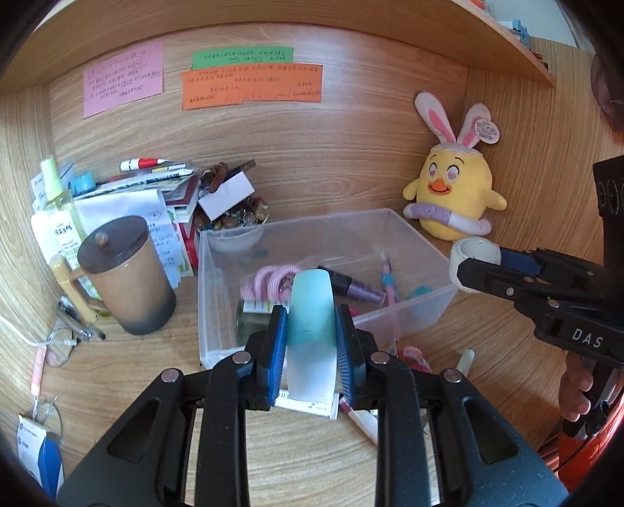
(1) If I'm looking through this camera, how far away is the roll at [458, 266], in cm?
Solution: 13.2
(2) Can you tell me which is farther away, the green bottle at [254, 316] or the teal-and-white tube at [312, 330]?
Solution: green bottle
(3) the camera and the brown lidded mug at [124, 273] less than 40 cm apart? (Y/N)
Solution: Y
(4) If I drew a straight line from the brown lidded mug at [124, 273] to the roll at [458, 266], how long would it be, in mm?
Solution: 269
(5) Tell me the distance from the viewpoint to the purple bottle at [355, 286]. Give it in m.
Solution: 0.273
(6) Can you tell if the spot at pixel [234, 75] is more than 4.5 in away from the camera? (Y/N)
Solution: Y
